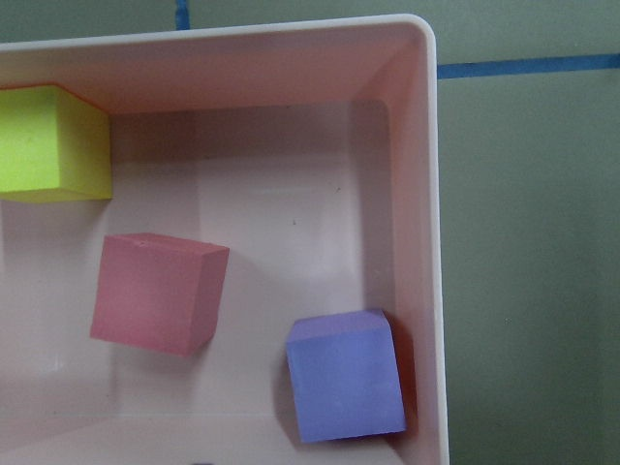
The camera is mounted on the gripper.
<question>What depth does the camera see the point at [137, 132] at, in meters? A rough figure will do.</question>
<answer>I'd estimate 0.33 m.</answer>
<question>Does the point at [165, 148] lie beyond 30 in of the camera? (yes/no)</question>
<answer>No</answer>
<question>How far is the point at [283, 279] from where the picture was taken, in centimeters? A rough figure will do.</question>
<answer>Its depth is about 32 cm.</answer>
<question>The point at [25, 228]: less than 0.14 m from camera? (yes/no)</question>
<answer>No</answer>
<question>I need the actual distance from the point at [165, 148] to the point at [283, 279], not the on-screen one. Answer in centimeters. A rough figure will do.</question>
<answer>Approximately 13 cm.</answer>
